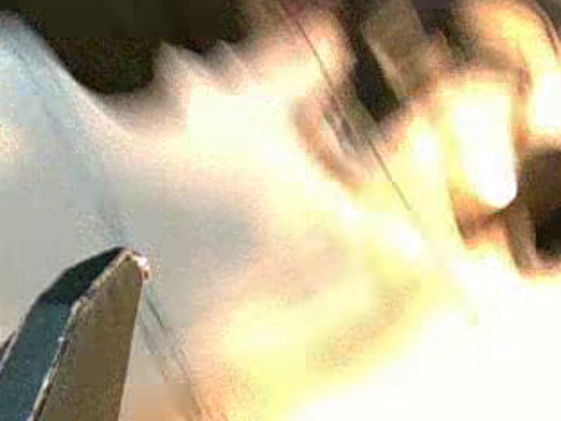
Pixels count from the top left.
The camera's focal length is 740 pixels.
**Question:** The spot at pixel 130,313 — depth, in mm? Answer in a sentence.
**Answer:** Seen from the camera, the spot at pixel 130,313 lies at a depth of 112 millimeters.

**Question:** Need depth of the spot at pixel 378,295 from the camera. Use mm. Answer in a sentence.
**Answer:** Along the camera's viewing axis, the spot at pixel 378,295 is 945 millimeters out.

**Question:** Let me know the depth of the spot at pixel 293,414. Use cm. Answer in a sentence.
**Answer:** Relative to the camera, the spot at pixel 293,414 sits at a depth of 87.4 centimeters.

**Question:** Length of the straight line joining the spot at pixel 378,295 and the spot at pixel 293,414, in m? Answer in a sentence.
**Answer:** distance from the spot at pixel 378,295 to the spot at pixel 293,414 is roughly 0.185 meters

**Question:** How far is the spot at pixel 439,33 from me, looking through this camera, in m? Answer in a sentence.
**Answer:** From the lens, the spot at pixel 439,33 is about 0.332 meters away.

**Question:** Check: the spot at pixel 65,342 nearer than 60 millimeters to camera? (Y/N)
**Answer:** N

